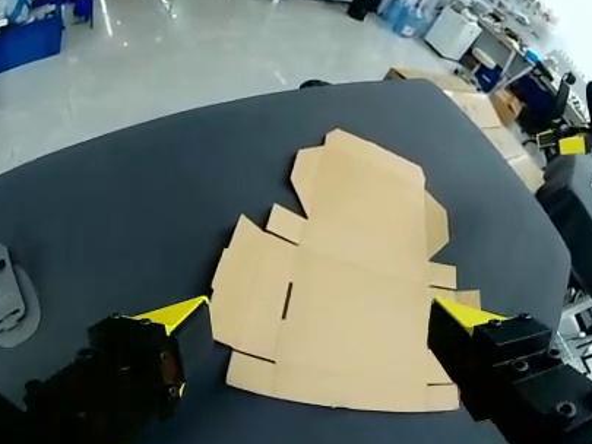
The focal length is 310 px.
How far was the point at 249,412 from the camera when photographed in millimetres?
253

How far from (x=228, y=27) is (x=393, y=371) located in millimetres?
2369

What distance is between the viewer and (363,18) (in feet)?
9.272

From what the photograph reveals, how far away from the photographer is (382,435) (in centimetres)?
27.2

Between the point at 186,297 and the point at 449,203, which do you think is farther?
the point at 449,203

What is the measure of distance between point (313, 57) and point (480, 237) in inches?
79.64

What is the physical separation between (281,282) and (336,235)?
0.098 meters

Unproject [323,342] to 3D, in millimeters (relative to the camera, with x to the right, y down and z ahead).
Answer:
(28, 129, 310)

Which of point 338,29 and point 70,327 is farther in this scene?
point 338,29

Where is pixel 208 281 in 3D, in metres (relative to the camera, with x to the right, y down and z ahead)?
(-0.091, 0.062, 0.308)

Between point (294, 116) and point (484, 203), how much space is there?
411 mm

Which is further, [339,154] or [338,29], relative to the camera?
[338,29]

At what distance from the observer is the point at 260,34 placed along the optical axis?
2.012 metres

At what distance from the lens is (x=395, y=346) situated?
1.089ft

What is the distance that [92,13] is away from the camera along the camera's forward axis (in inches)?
56.18

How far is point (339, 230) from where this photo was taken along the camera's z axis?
1.281 feet

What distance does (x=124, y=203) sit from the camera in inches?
12.33

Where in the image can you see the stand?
(3, 294)
